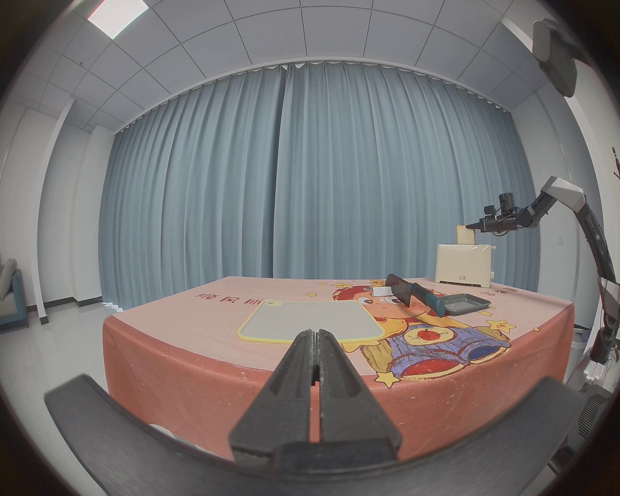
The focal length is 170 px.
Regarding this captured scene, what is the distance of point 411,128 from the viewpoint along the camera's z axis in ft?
3.702

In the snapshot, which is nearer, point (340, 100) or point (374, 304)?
point (374, 304)

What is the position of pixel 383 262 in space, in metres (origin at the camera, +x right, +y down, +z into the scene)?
(0.523, 0.109, 1.147)

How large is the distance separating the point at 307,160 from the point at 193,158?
1086mm

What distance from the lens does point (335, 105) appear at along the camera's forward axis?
1.177 meters

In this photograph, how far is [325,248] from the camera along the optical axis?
1195 mm

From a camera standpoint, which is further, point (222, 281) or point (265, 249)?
point (265, 249)

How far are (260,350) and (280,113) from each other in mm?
1672

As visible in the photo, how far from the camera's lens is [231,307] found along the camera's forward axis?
36.8cm

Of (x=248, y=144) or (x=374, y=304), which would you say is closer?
(x=374, y=304)

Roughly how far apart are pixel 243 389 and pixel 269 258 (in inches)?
43.36

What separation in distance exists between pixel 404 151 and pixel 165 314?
1.648 meters

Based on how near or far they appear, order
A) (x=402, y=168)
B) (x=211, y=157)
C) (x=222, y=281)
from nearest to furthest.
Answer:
(x=222, y=281) < (x=402, y=168) < (x=211, y=157)

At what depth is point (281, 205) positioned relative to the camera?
1191mm

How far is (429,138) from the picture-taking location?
3.649ft

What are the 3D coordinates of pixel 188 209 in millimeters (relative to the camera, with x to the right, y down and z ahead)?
(-1080, -338, 1273)

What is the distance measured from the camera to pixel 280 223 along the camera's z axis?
3.903 ft

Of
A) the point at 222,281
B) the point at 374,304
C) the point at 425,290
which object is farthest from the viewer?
the point at 222,281

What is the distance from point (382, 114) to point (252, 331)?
68.59 inches

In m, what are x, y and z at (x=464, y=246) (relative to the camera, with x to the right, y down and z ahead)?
(0.577, -0.002, 0.494)

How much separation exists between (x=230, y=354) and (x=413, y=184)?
1.466 meters

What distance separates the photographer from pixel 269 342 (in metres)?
0.234

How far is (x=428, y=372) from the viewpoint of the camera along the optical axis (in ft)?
0.471
